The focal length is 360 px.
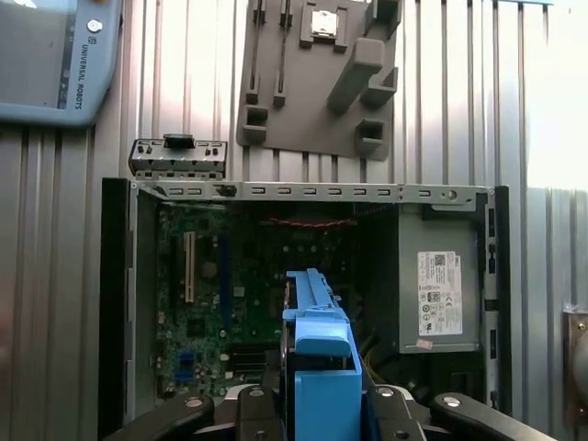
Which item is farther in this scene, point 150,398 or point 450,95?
point 450,95

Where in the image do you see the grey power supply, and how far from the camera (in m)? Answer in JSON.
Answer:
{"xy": [440, 286], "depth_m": 0.338}

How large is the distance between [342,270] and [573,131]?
0.415 metres

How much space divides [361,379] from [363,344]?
0.374 m

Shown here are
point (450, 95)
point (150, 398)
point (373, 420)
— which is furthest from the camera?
point (450, 95)

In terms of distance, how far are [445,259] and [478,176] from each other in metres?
0.240

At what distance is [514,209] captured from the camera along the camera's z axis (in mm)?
522

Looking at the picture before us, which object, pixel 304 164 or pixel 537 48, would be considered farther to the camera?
pixel 537 48

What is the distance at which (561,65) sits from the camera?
54.0 centimetres

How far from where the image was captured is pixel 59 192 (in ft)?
1.510

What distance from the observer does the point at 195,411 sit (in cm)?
9.8

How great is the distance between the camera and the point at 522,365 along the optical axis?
51.4 cm

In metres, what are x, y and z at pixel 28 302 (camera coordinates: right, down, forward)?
(-0.333, 0.097, 0.451)

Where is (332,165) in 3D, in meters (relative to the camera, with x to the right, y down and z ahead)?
(0.052, -0.082, 0.499)

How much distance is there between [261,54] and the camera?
48.3cm

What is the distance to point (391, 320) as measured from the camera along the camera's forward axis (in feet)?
1.152

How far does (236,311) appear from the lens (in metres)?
0.456

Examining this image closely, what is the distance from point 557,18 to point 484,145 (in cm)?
23.1
